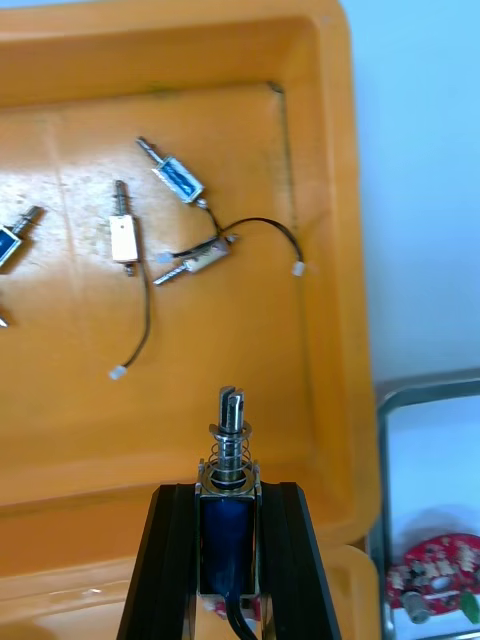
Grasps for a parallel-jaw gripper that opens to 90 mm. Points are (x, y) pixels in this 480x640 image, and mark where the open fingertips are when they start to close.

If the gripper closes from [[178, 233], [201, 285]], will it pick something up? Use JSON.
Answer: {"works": true}

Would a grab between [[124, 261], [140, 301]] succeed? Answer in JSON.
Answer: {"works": false, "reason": "misses"}

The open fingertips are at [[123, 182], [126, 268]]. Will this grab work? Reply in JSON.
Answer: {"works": false, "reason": "slips"}

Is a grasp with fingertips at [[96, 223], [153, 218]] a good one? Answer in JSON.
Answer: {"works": true}

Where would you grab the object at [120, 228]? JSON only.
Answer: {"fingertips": [[97, 222], [153, 219]]}

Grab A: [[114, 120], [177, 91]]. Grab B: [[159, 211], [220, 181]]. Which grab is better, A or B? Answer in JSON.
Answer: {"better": "B", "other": "misses"}

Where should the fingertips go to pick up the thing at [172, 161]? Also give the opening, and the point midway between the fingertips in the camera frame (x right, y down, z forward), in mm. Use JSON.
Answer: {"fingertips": [[148, 190], [187, 149]], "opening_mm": 36, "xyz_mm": [-40, -91, 254]}

